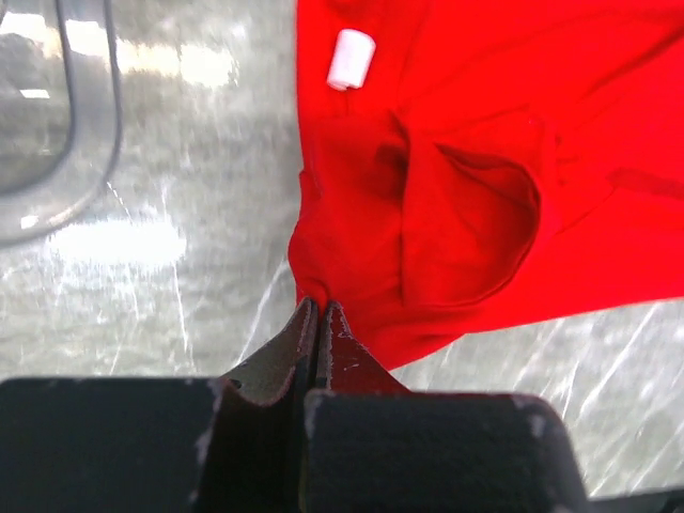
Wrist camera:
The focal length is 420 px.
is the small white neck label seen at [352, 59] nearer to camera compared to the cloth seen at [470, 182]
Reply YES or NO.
YES
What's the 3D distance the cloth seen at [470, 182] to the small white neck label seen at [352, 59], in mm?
91 millimetres
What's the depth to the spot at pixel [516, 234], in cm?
24.2 centimetres
